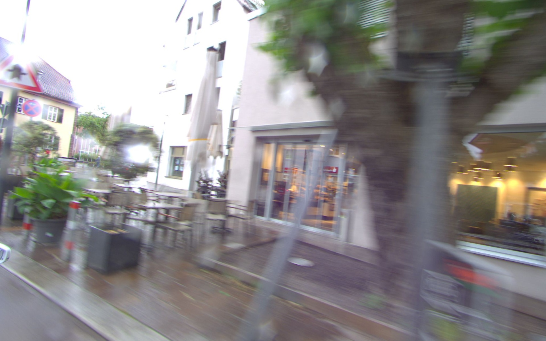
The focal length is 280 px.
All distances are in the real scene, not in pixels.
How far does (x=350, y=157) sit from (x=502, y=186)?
1511cm

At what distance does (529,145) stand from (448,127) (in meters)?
7.89

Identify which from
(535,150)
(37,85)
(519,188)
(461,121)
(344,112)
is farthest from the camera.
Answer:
(519,188)

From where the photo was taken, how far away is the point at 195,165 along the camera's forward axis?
5822 mm

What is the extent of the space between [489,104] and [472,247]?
4.47 metres

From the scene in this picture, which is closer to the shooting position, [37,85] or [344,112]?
[344,112]

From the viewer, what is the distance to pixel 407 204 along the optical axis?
8.69ft

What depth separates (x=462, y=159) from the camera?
8.18 feet

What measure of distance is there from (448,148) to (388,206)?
0.71m

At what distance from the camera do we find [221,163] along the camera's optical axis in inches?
660

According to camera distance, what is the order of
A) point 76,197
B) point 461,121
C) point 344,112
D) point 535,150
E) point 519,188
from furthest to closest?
point 519,188, point 535,150, point 76,197, point 461,121, point 344,112

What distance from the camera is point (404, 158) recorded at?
2.41 metres

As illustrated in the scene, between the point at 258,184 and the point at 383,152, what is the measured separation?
308 inches

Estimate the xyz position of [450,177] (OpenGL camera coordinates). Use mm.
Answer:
(1574, 5, -2507)

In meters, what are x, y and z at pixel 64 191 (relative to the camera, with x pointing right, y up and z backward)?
(-3.35, -0.20, -4.49)

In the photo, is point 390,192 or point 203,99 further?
point 203,99

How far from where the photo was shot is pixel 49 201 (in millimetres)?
4217

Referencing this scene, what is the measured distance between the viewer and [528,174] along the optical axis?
11.5 m

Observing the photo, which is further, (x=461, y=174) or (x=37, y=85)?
(x=37, y=85)

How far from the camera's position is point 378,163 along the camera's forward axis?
8.06 feet

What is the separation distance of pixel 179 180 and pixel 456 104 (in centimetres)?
1919

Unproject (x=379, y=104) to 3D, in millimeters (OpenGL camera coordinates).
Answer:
(834, 563, -2214)

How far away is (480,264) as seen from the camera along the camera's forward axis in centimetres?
534
